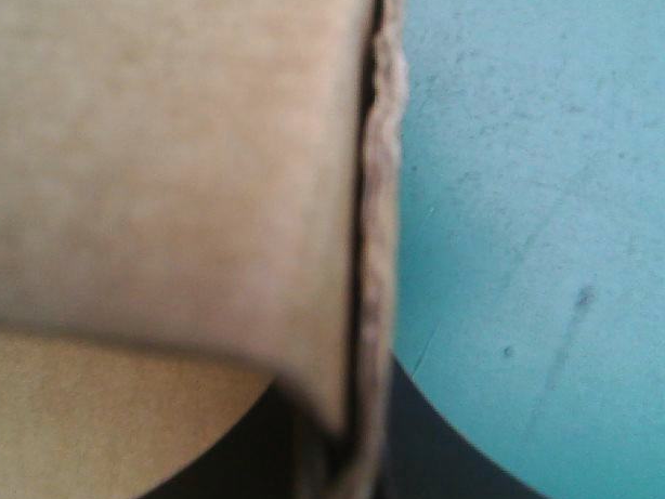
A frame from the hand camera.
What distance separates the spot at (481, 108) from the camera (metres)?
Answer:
0.223 m
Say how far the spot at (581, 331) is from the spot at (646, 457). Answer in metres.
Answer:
0.060 m
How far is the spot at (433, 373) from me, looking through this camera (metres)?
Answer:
0.239 m
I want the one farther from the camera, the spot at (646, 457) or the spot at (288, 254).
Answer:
The spot at (646, 457)
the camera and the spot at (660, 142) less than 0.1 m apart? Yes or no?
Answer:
No
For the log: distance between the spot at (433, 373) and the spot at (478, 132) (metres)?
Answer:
0.107 m
